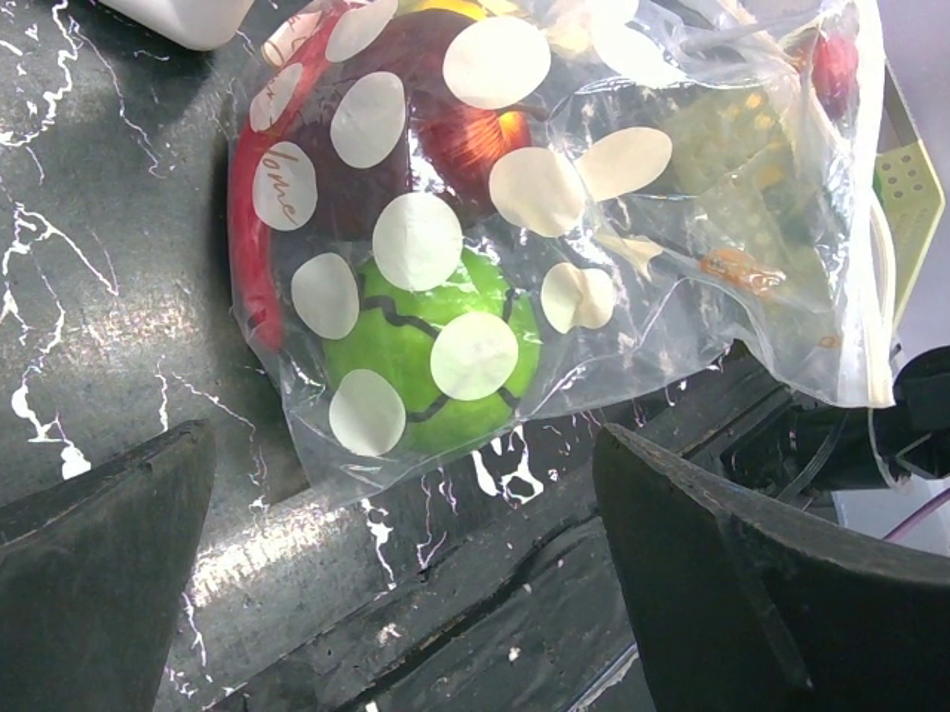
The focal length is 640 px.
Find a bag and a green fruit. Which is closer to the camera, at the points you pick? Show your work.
Bag: pixel (551, 181), depth: about 18.3 cm
Green fruit: pixel (385, 347), depth: about 20.5 cm
Comparison: 18.3 < 20.5
Closer: bag
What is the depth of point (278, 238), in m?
0.218
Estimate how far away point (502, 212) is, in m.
0.190
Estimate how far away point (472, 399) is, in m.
0.211
